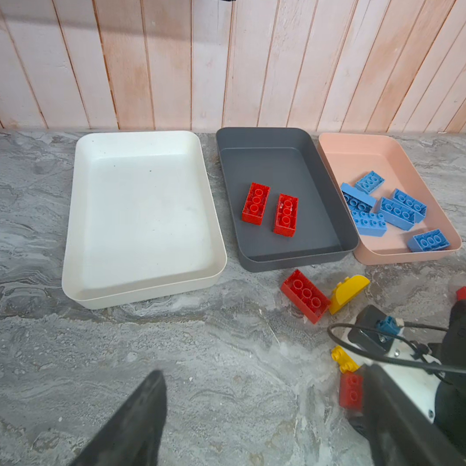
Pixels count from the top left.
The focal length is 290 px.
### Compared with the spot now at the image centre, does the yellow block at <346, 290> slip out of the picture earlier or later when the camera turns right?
later

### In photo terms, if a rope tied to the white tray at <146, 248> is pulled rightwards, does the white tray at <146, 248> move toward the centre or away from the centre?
toward the centre

